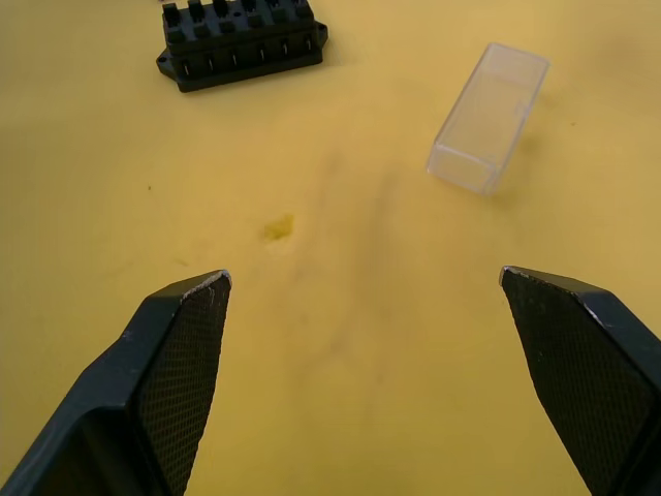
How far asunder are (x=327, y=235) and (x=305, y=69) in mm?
131

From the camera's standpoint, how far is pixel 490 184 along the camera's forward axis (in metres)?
0.208

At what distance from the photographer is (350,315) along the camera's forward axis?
178 mm

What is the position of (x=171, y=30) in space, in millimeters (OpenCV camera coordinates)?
(-91, -125, 232)

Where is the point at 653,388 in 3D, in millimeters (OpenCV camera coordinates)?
(46, 20, 57)

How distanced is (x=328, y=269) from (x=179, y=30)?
167 millimetres

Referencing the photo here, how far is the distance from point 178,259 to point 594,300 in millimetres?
168

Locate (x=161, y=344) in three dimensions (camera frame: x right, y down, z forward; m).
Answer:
(-0.027, 0.016, 0.064)

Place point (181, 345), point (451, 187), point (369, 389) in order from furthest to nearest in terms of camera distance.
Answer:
point (451, 187) → point (369, 389) → point (181, 345)

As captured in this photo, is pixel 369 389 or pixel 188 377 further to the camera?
pixel 369 389

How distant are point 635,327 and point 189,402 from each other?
7.9cm

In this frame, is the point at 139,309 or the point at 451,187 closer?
the point at 139,309

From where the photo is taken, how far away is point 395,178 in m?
0.218

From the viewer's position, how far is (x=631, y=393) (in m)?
0.060

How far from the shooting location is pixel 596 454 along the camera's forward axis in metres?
0.068

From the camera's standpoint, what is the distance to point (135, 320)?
2.69 inches

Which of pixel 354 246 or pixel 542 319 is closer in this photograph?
pixel 542 319

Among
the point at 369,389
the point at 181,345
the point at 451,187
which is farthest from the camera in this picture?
the point at 451,187

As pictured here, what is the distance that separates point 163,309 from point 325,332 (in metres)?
0.109

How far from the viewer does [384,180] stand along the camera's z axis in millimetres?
218

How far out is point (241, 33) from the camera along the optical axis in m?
0.240

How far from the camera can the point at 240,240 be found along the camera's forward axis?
0.651ft

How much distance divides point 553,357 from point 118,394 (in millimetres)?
79
